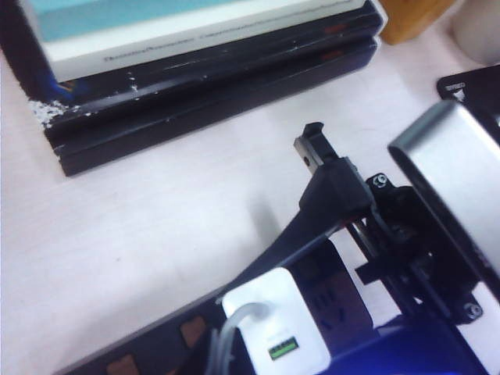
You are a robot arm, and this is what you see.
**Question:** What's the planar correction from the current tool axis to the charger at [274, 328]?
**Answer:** right by 0.6 inches, down by 1.7 inches

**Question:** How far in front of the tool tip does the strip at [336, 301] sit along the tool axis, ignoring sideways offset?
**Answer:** 4.3 inches

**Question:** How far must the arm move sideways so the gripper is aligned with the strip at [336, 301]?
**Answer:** right by 2.4 inches

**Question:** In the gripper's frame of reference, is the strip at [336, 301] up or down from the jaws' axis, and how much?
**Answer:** down by 4.0 inches

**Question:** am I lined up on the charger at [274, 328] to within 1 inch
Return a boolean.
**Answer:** false

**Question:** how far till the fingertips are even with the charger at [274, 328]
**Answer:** 1.4 inches

